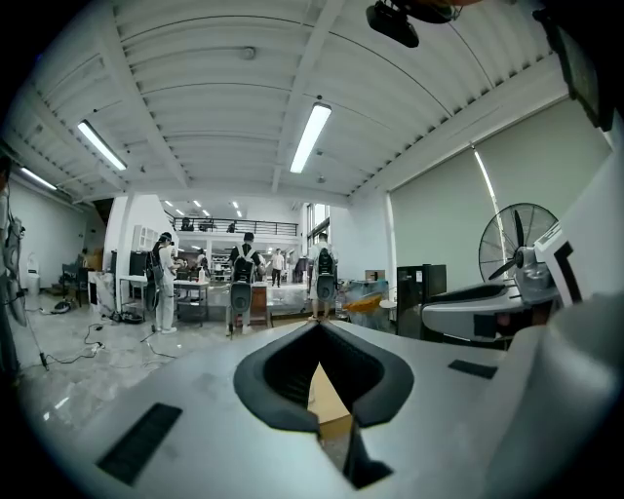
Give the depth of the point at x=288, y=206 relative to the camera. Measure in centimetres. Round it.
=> About 519 centimetres
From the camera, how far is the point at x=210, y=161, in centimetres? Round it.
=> About 190 centimetres
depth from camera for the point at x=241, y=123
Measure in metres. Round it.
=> About 1.34 metres
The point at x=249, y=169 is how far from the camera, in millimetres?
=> About 2280 millimetres
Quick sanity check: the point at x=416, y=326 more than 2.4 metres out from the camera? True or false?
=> False
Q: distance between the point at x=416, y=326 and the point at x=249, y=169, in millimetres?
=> About 3222 millimetres
